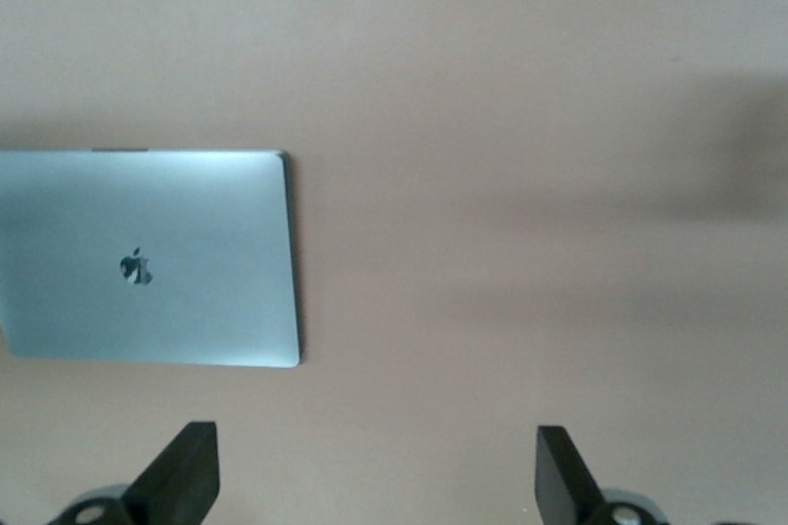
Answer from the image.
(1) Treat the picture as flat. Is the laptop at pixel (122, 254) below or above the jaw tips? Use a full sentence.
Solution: The laptop at pixel (122, 254) appears above the jaw tips in the picture.
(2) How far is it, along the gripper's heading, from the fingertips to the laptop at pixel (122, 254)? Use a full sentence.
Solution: Along the tool axis, the laptop at pixel (122, 254) sits beyond the tool tip by 351 mm.
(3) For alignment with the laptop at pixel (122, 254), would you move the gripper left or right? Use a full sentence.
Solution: With respect to the fingers, the laptop at pixel (122, 254) is located on the left.
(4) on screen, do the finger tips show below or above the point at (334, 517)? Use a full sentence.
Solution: The finger tips appear above the point at (334, 517) in the 2D image.
